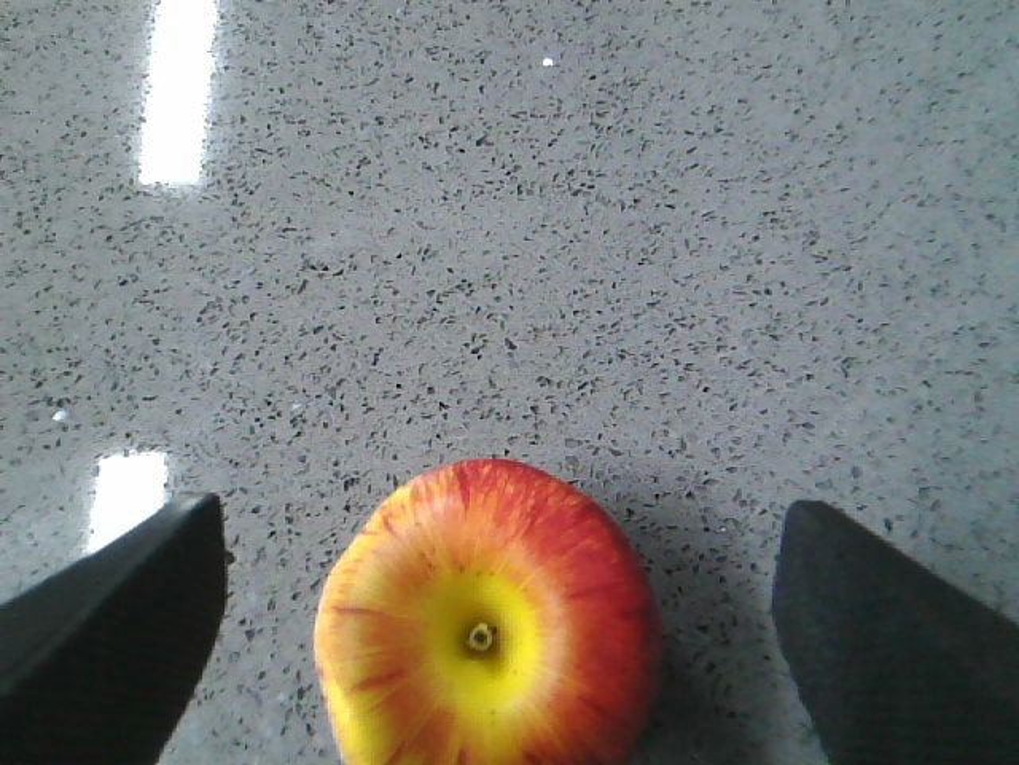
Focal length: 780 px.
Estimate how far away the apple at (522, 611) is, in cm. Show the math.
Real span ≈ 6.5 cm
Edges: (317, 611), (656, 611)
Span in pixels = 656 - 317 = 339 px
Depth = focal length × real span / span in pixels = 780 × 6.5 / 339 = 15.0 cm
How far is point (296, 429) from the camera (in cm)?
23.1
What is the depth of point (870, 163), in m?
0.25
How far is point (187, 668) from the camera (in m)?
0.10
